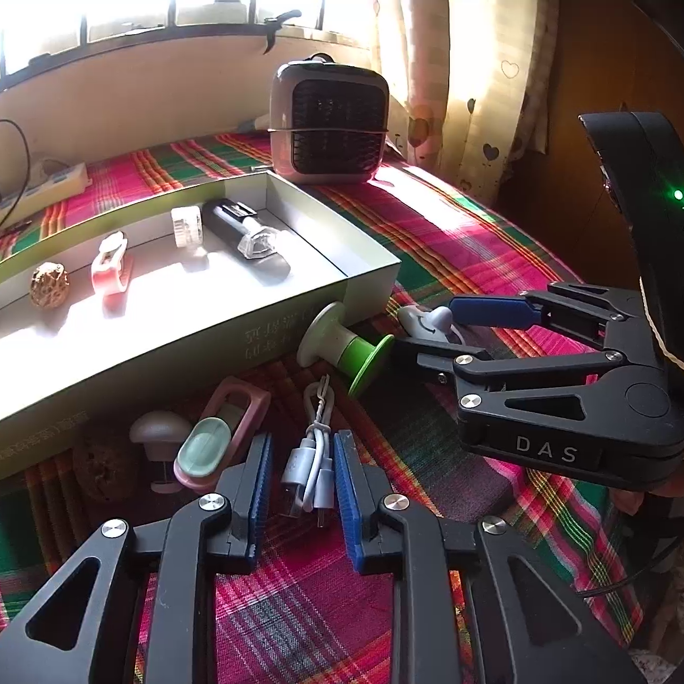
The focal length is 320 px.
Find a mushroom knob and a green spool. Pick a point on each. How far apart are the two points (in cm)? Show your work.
Mushroom knob: at (158, 432), depth ≈ 10.4 cm
Green spool: at (345, 353), depth ≈ 13.4 cm
Offset in the image plane ≈ 7.4 cm
Depth offset = 13.4 - 10.4 = 3.0 cm
Total distance = √(offset in the image plane² + depth offset²) = √(7.4² + 3.0²) = 8.0 cm
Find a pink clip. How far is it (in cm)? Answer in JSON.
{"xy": [111, 269], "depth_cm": 16.2}
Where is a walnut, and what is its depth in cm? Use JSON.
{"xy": [49, 283], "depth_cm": 15.0}
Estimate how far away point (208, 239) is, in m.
0.216
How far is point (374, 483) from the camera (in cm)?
8.6
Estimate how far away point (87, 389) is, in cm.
10.1
